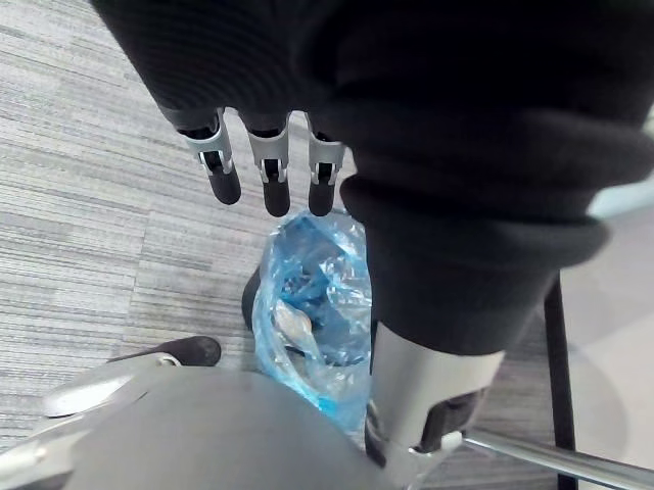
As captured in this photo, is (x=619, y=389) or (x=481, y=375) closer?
(x=481, y=375)

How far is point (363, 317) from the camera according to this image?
444mm

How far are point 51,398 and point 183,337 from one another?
353 millimetres

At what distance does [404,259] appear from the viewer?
6.3 cm

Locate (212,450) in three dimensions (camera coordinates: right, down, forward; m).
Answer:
(-0.045, 0.072, 0.113)

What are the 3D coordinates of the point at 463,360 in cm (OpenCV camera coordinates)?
(3.0, 2.5, 7.3)

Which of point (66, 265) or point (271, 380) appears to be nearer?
point (271, 380)

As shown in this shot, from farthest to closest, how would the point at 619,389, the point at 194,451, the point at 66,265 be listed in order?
the point at 619,389, the point at 66,265, the point at 194,451

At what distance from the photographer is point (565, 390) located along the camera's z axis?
32.94 inches

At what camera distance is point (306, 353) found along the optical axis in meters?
0.359

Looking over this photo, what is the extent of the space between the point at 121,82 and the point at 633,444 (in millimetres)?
1344

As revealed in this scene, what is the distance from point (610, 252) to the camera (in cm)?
82.2

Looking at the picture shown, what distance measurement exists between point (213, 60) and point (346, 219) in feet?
1.229

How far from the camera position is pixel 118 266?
517 millimetres

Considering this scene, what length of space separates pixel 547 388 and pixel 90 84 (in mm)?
1276

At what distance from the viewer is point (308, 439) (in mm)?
122

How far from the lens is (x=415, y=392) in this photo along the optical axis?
0.276 feet

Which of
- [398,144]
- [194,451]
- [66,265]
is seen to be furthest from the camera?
[66,265]

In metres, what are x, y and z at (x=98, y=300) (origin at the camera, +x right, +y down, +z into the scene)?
(-0.381, 0.074, 0.497)

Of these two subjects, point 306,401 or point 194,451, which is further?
point 306,401

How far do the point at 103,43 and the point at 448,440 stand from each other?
809 mm

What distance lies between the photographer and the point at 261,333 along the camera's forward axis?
0.326m

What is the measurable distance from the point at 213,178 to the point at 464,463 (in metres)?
0.831
